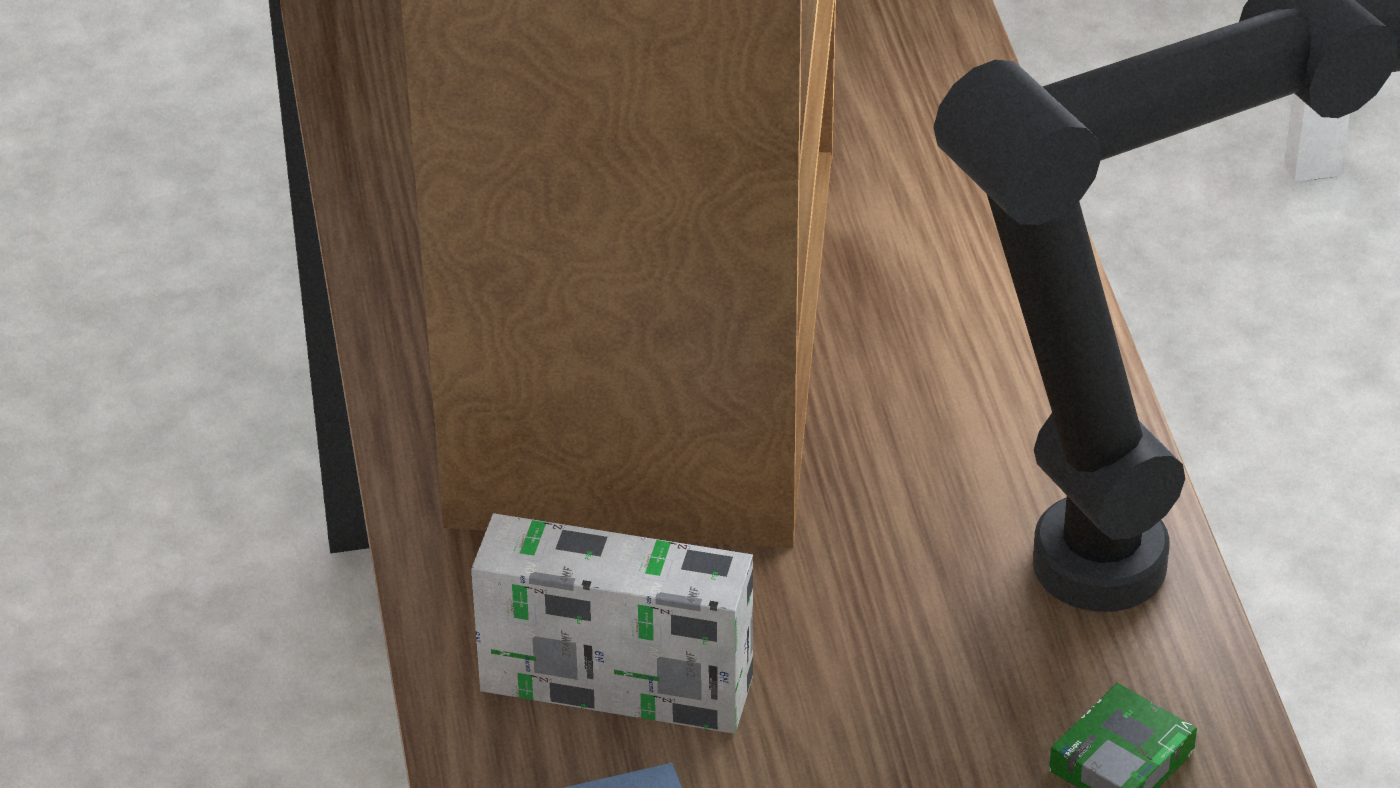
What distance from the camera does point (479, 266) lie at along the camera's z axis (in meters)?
2.62

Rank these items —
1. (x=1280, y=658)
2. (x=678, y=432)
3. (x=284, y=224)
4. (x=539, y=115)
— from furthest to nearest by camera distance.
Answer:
(x=284, y=224) > (x=1280, y=658) > (x=678, y=432) > (x=539, y=115)

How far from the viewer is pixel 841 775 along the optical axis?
2.61 m

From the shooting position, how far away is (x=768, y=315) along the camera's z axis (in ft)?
8.62

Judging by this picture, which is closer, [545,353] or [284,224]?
[545,353]

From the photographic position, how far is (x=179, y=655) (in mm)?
3735

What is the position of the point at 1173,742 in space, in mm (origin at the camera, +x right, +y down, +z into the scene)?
(343, 253, 2599)

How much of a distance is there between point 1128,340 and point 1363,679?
873mm

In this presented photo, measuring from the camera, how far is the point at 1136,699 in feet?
8.63

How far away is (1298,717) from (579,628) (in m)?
1.27

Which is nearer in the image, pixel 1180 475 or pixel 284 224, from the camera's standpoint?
pixel 1180 475

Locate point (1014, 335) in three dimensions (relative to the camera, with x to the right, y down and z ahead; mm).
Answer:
(261, -48, 2968)

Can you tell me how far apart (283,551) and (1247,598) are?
1.03 meters

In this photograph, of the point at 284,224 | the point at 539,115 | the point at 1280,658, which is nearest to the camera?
the point at 539,115

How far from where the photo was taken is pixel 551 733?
264.7 cm

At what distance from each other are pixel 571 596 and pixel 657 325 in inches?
8.43

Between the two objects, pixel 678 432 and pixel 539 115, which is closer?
pixel 539 115

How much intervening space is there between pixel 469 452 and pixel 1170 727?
57.3 centimetres

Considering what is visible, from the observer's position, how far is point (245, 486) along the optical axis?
12.865ft

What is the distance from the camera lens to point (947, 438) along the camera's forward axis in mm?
2877

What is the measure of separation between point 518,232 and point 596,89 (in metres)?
0.15

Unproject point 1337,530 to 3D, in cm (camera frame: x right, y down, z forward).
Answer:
(68.6, 14.7, 385.6)

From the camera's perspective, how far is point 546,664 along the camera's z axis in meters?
2.64
